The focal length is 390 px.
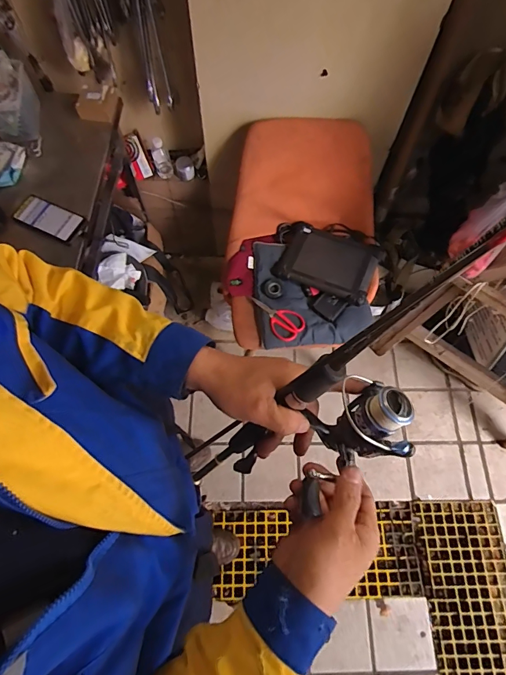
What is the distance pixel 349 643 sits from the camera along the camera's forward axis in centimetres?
129.1

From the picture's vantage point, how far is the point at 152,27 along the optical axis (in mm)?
1001

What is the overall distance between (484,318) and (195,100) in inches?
50.67

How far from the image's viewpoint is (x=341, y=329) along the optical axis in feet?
4.11

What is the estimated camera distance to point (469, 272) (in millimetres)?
1028

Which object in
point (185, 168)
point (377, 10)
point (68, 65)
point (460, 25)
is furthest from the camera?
point (185, 168)

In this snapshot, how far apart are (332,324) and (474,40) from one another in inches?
34.36

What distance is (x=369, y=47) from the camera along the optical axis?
0.96 meters

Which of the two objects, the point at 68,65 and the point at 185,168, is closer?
the point at 68,65

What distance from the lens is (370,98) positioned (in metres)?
1.07

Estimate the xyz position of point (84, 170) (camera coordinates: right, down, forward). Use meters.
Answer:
(-0.438, -0.434, 1.023)

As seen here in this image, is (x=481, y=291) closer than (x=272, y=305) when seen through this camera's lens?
Yes

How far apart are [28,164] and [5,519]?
3.456 ft

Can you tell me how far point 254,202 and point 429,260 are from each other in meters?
0.78

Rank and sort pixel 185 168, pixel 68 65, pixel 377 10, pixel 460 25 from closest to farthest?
pixel 377 10 → pixel 460 25 → pixel 68 65 → pixel 185 168

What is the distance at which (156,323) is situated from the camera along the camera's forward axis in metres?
0.42

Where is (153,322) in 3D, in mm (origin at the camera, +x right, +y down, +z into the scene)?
(-105, -16, 417)

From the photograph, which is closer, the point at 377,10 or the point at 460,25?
the point at 377,10

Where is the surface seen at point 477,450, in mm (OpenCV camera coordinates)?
(866, 434, 1517)

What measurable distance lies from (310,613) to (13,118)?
1222 mm

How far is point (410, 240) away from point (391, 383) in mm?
590

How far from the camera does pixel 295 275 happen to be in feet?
4.17

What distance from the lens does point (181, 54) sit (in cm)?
112.2
